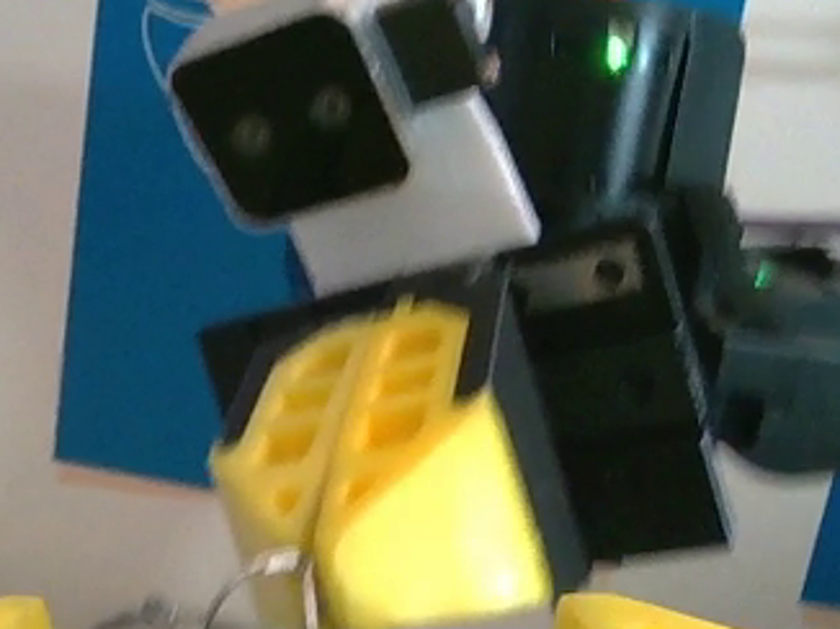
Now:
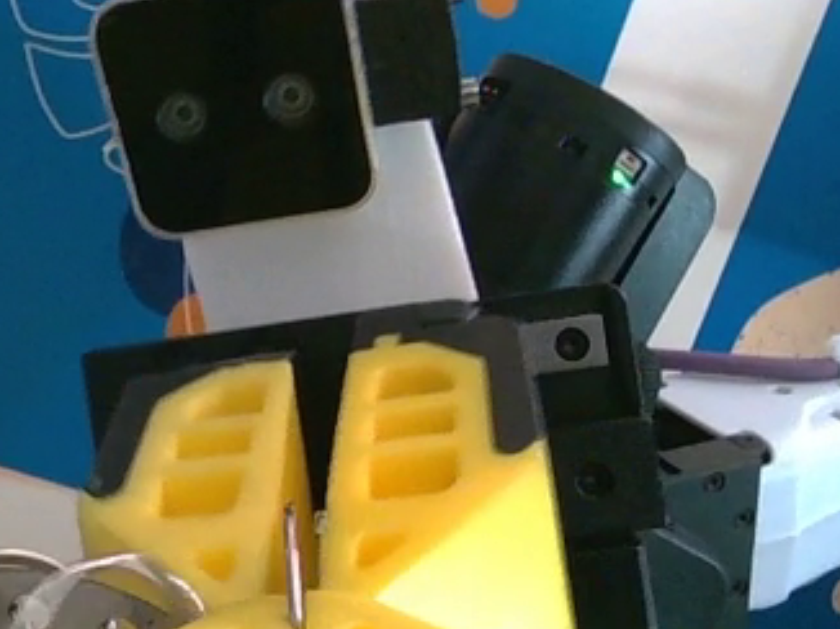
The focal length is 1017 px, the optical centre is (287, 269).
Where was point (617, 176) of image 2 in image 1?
moved
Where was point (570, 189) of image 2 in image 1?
moved
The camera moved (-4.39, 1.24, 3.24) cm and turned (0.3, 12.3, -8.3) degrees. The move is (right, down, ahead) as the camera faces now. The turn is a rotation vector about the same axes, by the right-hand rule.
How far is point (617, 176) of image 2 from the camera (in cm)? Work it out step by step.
In image 1: it moved, so can't triangulate
Depth by eye ≈ 23.5 cm
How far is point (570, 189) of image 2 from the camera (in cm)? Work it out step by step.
In image 1: it moved, so can't triangulate
Depth by eye ≈ 23.4 cm
